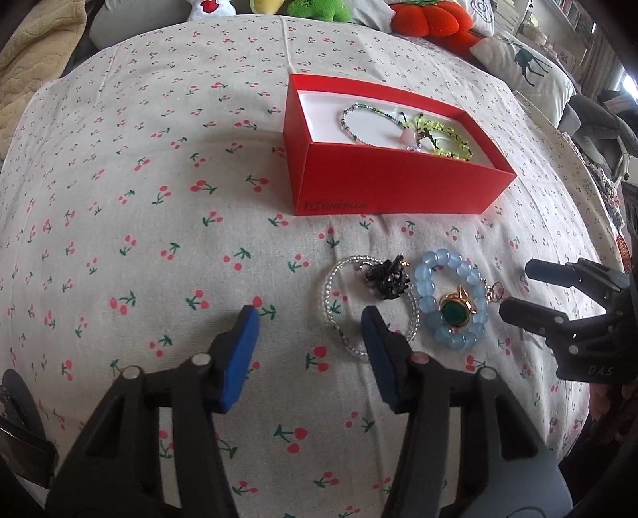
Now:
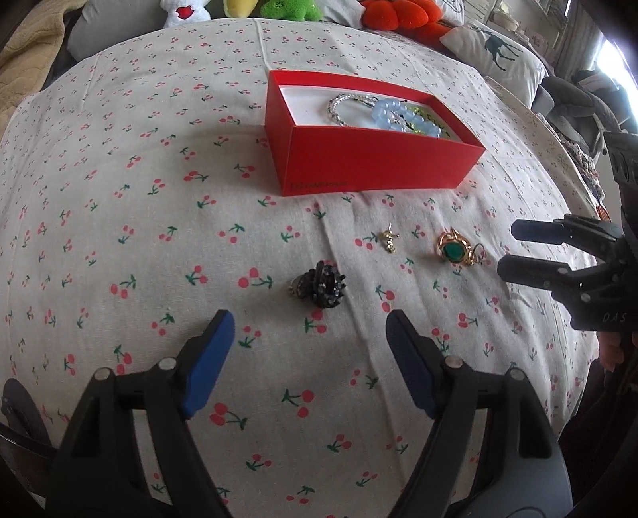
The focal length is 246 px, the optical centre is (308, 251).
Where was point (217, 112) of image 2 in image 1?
[233, 114]
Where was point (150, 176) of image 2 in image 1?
[157, 182]
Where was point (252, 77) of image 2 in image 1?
[273, 78]
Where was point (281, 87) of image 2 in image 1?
[302, 93]
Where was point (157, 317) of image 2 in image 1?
[155, 338]
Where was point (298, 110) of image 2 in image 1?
[318, 119]
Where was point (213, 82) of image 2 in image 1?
[232, 81]
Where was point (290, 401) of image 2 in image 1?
[281, 436]
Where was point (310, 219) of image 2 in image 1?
[322, 247]
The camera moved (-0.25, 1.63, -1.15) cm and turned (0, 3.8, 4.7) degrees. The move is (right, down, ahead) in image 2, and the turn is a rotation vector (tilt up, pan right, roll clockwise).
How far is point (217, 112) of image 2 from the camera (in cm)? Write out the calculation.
Same point in image 1: (233, 114)
Lens distortion: too large to triangulate
Estimated depth ≈ 19.6 cm
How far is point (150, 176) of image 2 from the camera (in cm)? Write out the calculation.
Same point in image 1: (157, 182)
Lens distortion: too large to triangulate
Estimated depth ≈ 14.8 cm
